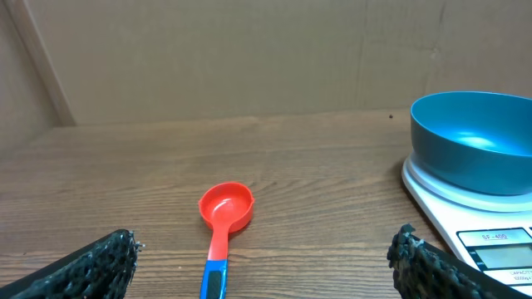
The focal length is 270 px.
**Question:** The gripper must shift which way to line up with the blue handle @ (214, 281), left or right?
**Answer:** left

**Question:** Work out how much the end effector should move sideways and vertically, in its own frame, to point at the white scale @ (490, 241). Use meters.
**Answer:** 0.217 m right, 0.121 m down

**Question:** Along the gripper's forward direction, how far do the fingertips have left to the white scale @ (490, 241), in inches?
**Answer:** 4.9 in

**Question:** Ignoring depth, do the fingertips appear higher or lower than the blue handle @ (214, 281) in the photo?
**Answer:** higher

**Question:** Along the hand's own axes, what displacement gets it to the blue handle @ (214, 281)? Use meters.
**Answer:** 0.048 m left, 0.147 m down, 0.100 m forward

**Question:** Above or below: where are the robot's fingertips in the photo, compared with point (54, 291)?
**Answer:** above

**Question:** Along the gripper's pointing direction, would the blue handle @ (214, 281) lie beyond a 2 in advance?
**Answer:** yes

